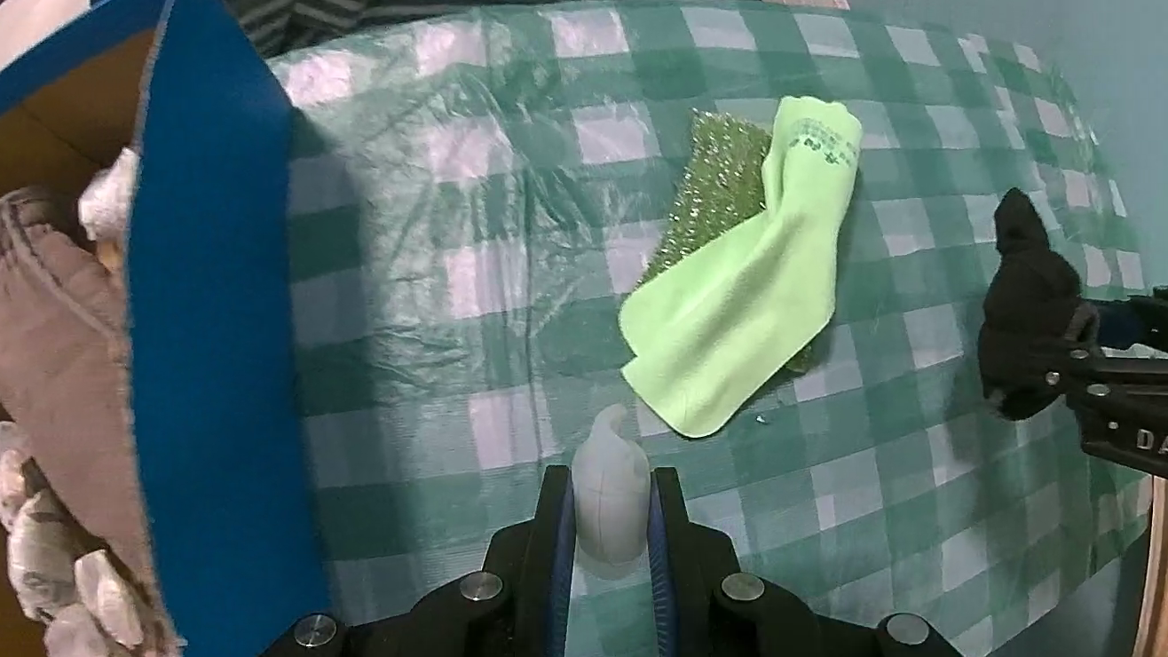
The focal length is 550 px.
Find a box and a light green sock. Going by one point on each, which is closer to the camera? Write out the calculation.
Box: pixel (246, 505), depth ≈ 13.7 cm
Light green sock: pixel (714, 325), depth ≈ 19.8 cm
Compare the depths: 13.7 < 19.8
Closer: box
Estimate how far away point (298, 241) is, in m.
0.207
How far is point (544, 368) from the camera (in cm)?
21.2
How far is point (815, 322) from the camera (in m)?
0.199
